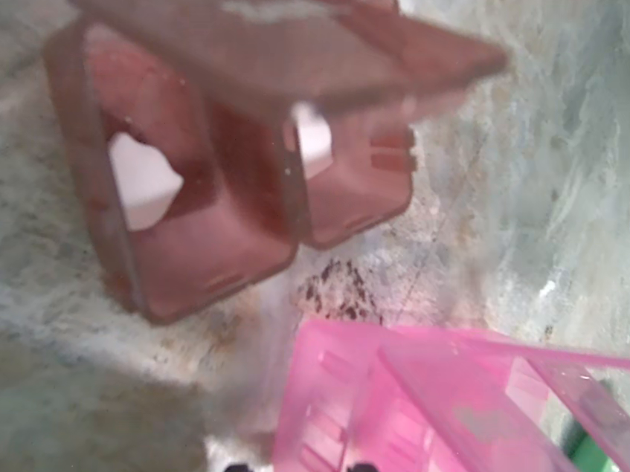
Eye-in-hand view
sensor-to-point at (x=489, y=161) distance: 154 mm.
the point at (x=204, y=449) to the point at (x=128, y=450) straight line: 17 mm.
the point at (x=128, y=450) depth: 94 mm.
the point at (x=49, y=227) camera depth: 78 mm.
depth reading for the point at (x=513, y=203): 167 mm.
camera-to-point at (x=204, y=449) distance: 105 mm.
